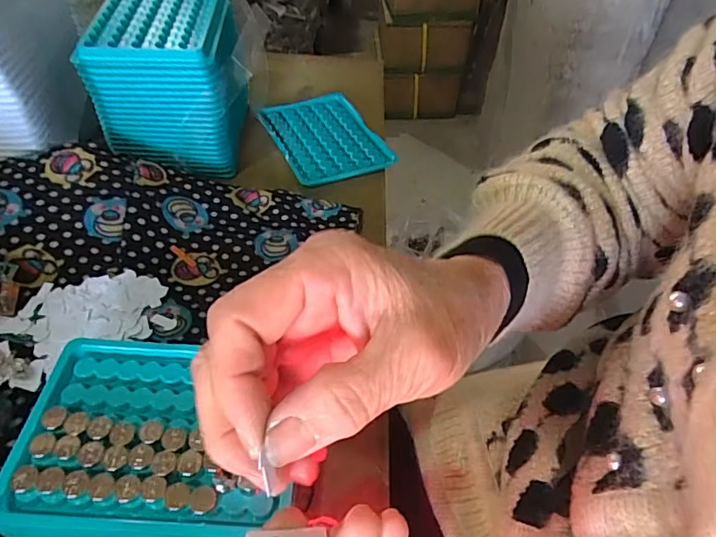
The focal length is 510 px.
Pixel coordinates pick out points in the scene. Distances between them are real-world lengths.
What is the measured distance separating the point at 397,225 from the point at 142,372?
35.81 inches

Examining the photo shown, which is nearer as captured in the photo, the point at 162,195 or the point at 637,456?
the point at 637,456

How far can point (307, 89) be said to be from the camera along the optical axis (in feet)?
1.852

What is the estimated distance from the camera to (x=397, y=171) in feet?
5.258

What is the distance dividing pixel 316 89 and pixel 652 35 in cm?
96.5

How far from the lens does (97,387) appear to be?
0.873 feet

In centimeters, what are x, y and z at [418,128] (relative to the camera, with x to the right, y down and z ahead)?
(22.1, -51.3, 187.7)

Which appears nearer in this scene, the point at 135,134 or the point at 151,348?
the point at 151,348

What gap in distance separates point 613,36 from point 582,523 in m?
1.220

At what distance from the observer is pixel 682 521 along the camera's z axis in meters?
0.171

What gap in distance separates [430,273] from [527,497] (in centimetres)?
16.4

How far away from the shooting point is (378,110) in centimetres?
61.6

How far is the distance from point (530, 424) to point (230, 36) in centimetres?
41.1

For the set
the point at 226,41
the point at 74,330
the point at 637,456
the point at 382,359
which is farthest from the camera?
the point at 226,41

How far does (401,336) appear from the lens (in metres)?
0.166

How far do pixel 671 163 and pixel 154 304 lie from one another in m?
0.315

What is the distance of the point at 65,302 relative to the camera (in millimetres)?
328

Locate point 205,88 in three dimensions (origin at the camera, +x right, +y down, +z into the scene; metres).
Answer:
(-0.110, -0.131, 0.370)

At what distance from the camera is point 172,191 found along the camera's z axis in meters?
0.382

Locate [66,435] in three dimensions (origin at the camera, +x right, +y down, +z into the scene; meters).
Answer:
(-0.137, 0.079, 0.242)

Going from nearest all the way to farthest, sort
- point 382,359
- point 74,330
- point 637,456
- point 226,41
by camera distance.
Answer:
point 382,359 → point 637,456 → point 74,330 → point 226,41

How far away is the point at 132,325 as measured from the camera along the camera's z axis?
31.8cm

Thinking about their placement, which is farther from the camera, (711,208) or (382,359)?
(711,208)
